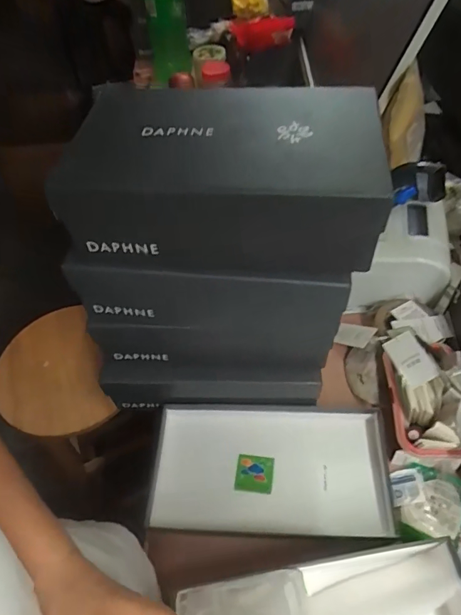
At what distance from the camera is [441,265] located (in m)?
0.646

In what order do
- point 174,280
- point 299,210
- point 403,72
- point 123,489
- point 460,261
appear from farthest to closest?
1. point 123,489
2. point 460,261
3. point 403,72
4. point 174,280
5. point 299,210

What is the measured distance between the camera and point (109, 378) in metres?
0.586

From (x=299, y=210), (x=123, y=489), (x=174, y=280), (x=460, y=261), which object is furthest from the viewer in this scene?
(x=123, y=489)

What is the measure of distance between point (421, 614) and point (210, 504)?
26.0 centimetres

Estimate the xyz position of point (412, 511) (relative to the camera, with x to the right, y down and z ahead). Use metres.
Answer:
(0.227, 0.255, 0.543)

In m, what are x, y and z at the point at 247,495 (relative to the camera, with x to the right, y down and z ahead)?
(0.022, 0.248, 0.576)

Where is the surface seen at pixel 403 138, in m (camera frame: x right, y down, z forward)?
(0.299, -0.293, 0.754)

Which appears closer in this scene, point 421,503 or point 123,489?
point 421,503

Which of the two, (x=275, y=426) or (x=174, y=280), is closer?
(x=174, y=280)

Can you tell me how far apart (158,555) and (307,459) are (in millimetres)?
223

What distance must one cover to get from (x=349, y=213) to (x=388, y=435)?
14.61 inches

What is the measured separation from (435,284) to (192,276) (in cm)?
42.6

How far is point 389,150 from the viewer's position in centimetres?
73.8

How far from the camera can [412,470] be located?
57.3 cm

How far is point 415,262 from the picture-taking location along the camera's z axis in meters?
0.646

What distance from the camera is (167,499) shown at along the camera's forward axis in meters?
0.570

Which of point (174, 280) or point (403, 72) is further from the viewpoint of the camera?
point (403, 72)

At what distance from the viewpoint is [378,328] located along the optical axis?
2.244 ft

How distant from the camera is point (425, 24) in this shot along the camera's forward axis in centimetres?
59.4

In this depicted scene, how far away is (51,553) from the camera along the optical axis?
303 millimetres

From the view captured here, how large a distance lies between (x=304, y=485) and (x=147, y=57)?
3.796ft

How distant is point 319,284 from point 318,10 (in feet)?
4.195
